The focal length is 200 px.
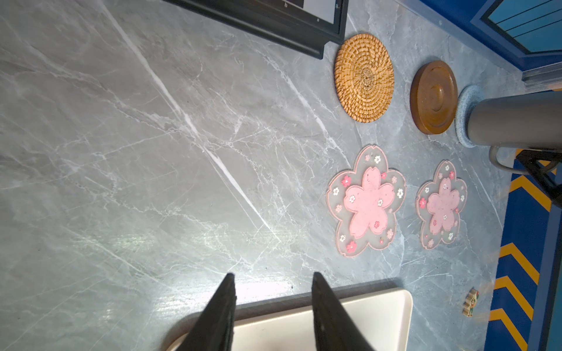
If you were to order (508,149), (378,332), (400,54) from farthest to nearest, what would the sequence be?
(508,149)
(378,332)
(400,54)

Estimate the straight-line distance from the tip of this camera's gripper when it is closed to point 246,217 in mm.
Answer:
132

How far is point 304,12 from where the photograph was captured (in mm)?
189

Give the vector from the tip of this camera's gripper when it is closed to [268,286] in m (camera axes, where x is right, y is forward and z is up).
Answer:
(-0.006, 0.147, -0.080)

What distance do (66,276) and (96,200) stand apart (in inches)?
2.53

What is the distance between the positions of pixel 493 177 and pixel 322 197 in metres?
0.461

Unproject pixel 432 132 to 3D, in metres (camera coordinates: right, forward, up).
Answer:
(0.260, 0.323, 0.061)

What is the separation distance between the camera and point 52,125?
0.155m

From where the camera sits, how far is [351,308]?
29.5cm

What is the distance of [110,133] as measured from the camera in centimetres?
16.9

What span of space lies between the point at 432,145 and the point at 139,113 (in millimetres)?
431

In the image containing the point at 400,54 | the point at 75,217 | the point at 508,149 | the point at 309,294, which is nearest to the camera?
the point at 75,217

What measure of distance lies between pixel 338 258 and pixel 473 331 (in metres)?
0.481

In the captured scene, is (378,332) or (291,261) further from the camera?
(378,332)

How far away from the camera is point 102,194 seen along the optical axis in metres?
0.171

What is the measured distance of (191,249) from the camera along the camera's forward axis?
203mm

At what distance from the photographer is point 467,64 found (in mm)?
365

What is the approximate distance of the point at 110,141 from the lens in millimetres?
170

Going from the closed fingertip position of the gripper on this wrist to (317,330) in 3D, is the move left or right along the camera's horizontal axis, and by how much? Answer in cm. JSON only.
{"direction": "right", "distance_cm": 1.9}

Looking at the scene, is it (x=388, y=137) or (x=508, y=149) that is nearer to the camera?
(x=388, y=137)

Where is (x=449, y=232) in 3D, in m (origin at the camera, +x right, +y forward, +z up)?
(0.344, 0.384, -0.111)

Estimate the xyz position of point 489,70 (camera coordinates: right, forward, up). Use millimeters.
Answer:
(433, 395, 191)

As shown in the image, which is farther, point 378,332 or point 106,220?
point 378,332

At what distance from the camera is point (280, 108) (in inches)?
8.98

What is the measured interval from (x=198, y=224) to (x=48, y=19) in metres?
0.192

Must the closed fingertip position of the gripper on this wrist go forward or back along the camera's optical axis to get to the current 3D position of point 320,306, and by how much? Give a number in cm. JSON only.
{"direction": "back", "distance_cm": 1.8}

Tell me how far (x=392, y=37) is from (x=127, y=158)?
1.202 feet
